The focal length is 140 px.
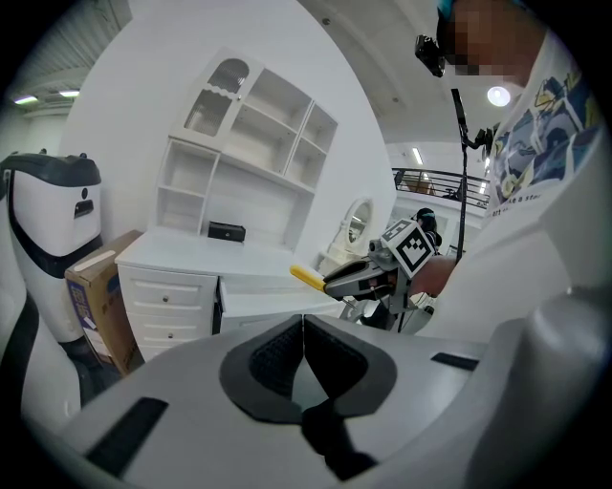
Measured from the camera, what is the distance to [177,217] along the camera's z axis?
753 millimetres

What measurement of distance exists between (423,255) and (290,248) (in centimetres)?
104.2

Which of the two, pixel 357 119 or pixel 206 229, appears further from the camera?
pixel 357 119

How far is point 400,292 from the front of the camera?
0.670 ft

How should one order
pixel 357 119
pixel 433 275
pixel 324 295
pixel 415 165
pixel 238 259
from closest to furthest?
1. pixel 433 275
2. pixel 238 259
3. pixel 324 295
4. pixel 357 119
5. pixel 415 165

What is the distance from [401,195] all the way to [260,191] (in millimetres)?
3380

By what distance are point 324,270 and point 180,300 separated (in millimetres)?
1328

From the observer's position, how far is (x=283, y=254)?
3.322 ft

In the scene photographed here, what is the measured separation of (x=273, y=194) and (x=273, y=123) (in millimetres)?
506

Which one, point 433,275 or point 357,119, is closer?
point 433,275

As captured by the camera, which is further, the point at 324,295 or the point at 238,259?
the point at 324,295

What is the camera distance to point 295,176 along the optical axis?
1130 mm

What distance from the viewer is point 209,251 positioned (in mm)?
628

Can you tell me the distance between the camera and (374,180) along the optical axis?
173.7cm

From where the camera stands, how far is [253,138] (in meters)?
0.843

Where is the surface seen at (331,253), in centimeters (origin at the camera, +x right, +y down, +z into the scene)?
(32.4, 9.5, 164.4)

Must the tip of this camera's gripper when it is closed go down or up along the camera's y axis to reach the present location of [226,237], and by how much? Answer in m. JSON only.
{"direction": "up", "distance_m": 0.105}

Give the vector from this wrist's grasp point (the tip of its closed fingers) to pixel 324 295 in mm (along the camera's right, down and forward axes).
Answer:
(118, 243, 707)

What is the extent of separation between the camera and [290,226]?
1.226m

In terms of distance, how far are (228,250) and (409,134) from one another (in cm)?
449.9

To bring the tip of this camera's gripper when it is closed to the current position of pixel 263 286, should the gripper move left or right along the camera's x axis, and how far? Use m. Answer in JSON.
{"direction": "left", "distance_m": 0.200}

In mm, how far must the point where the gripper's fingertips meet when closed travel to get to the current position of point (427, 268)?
235

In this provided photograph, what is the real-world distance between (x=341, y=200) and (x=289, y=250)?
2.725 ft

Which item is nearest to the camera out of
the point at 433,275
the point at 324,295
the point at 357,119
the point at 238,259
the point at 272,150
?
the point at 433,275

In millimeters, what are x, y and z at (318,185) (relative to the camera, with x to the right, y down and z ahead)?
(117, -450, 1031)

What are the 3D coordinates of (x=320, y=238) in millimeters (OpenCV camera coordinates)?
(186, -76, 1521)

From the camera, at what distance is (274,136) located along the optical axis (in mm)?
884
